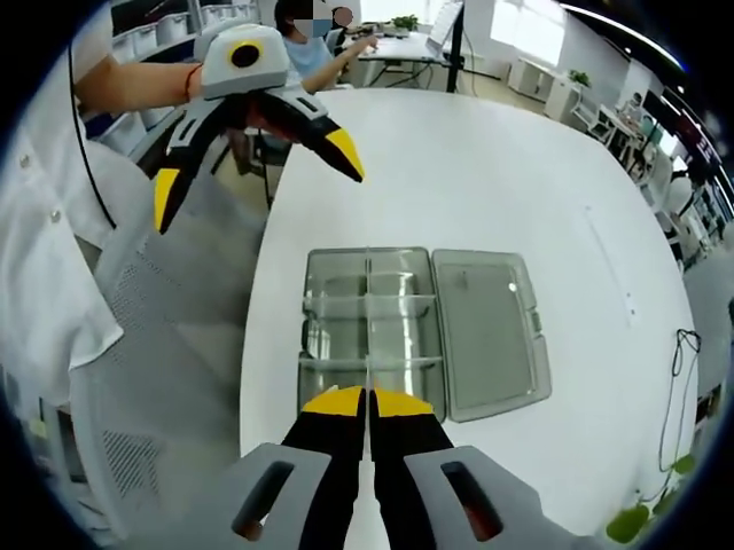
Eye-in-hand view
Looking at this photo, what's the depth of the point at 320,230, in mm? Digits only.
297
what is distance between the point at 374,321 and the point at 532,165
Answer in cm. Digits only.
45.7
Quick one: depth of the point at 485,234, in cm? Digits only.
29.1
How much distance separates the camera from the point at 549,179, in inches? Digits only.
14.2
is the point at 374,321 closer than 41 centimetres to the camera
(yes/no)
yes
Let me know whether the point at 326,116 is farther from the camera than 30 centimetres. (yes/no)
no
